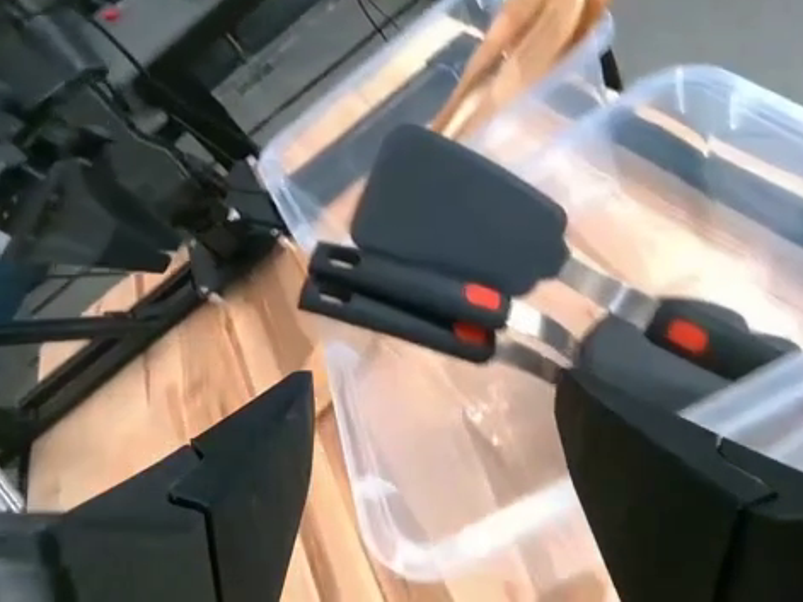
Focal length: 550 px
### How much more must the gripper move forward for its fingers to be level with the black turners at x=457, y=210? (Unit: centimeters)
~22 cm

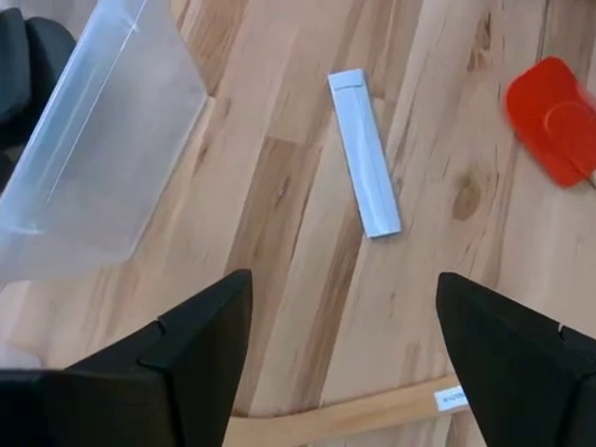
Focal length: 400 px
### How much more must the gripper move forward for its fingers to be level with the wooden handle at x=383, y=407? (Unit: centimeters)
~12 cm

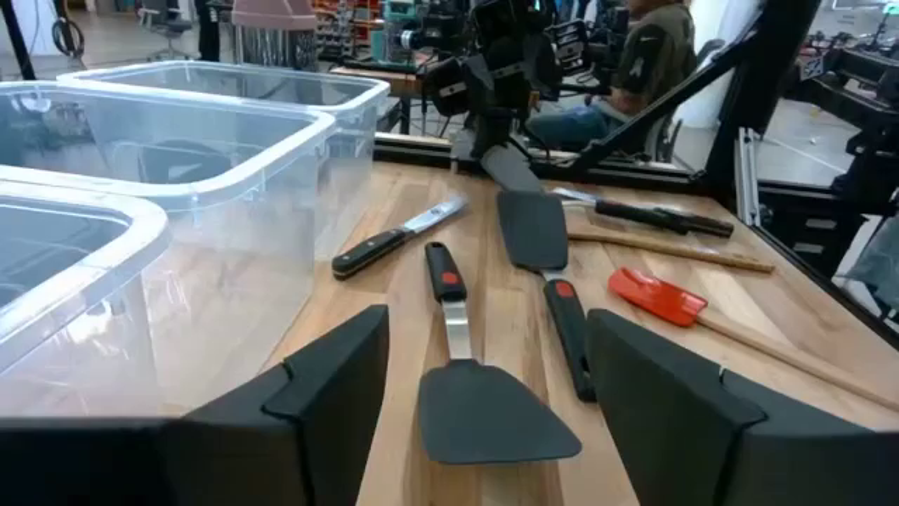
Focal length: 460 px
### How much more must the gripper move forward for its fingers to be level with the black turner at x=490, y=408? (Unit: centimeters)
~13 cm

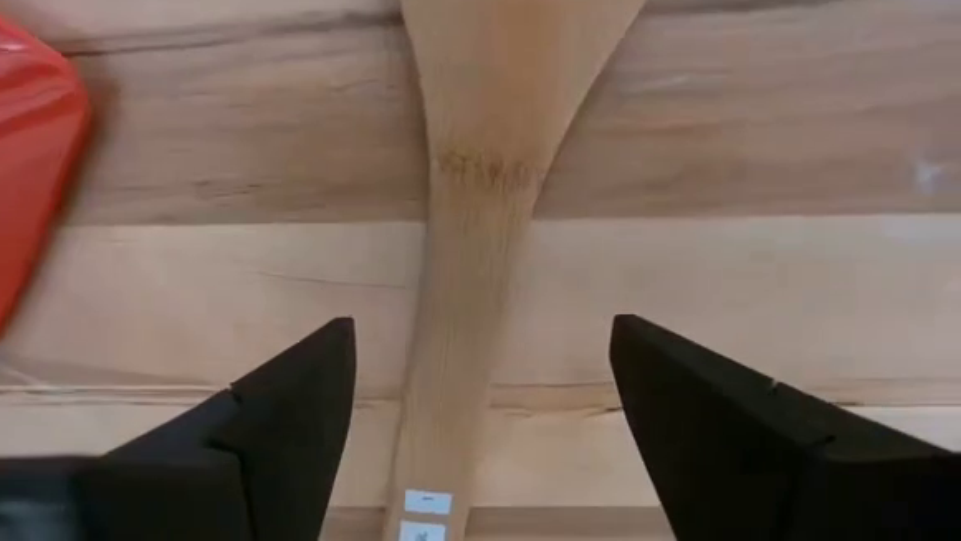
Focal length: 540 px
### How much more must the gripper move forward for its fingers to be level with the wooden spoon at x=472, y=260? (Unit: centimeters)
~2 cm

